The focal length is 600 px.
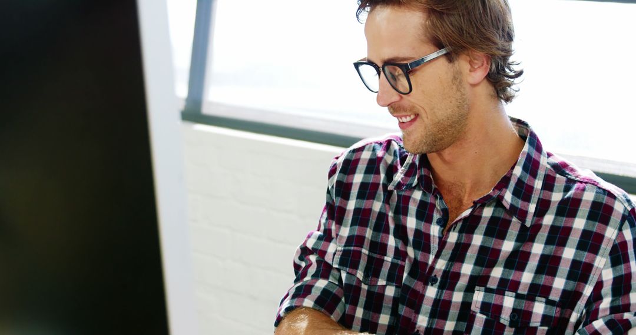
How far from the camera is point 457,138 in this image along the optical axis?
1243 mm

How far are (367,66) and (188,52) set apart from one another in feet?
4.20

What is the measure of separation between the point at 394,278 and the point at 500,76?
488 millimetres

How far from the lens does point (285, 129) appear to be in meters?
2.09

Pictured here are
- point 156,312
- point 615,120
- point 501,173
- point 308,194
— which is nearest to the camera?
point 156,312

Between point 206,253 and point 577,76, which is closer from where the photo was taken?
point 577,76

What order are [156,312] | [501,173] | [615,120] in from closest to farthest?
1. [156,312]
2. [501,173]
3. [615,120]

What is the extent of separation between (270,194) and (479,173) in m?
0.97

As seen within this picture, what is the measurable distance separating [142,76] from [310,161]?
1.57m

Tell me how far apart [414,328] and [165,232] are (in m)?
0.89

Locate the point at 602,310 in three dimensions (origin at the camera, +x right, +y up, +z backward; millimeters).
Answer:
(484, -244, -1017)

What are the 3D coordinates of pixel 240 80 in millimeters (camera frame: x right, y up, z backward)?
(-296, 332, -2281)

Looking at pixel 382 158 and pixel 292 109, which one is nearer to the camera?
pixel 382 158

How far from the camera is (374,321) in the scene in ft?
4.08

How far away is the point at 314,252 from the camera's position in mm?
1308

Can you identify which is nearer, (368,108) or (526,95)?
(526,95)

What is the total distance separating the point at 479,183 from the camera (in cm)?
123

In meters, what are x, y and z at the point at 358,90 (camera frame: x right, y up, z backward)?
(0.14, 0.26, -2.03)

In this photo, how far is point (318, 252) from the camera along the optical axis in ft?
4.25

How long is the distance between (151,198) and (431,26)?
93 cm

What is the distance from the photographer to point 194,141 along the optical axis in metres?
2.19

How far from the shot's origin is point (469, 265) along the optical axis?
1.15 metres

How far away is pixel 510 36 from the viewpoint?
50.9 inches
